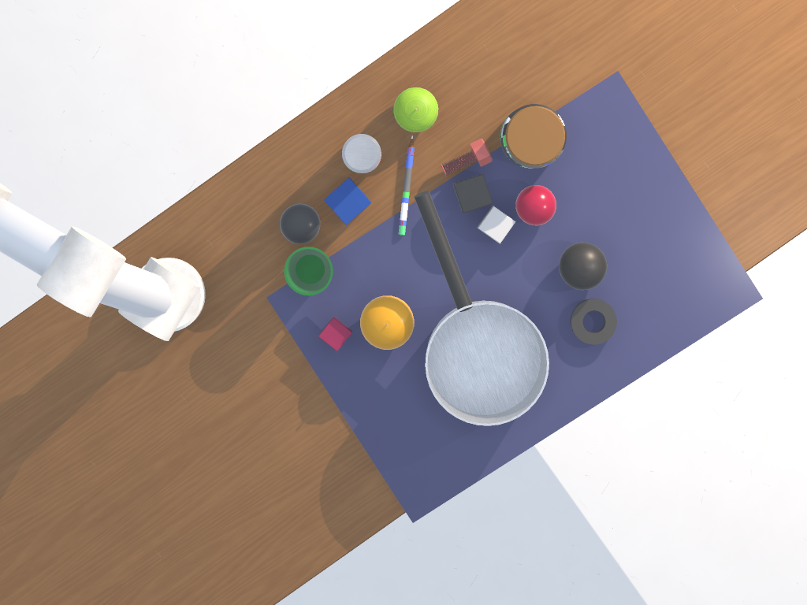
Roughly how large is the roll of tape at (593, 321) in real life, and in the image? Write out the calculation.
True size ≈ 6.4 cm
Edge pixels: (570, 321), (616, 321)
Size in pixels = 616 - 570 = 46 px
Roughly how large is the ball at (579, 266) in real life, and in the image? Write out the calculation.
True size ≈ 6.5 cm
Edge pixels: (559, 266), (606, 266)
Size in pixels = 606 - 559 = 47 px
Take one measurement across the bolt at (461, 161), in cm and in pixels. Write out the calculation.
True size ≈ 6.8 cm
Edge pixels: (443, 171), (487, 149)
Size in pixels = √((487 - 443)² + (171 - 149)²) = 49 px
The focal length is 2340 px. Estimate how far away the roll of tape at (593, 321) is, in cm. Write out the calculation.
Depth = focal length × true size / size in pixels = 2340 × 6.4 / 46 = 325.6 cm
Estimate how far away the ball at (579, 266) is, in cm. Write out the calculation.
Depth = focal length × true size / size in pixels = 2340 × 6.5 / 47 = 323.6 cm
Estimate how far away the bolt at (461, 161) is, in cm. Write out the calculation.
Depth = focal length × true size / size in pixels = 2340 × 6.8 / 49 = 324.7 cm
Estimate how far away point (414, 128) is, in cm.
324.1
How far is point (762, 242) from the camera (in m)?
3.300
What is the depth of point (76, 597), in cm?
331.8
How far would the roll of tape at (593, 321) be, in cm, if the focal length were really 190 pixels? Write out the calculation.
Depth = focal length × true size / size in pixels = 190 × 6.4 / 46 = 26.4 cm
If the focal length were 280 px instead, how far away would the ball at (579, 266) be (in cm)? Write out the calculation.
Depth = focal length × true size / size in pixels = 280 × 6.5 / 47 = 38.7 cm
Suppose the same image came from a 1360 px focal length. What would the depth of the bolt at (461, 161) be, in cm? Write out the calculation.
Depth = focal length × true size / size in pixels = 1360 × 6.8 / 49 = 188.7 cm
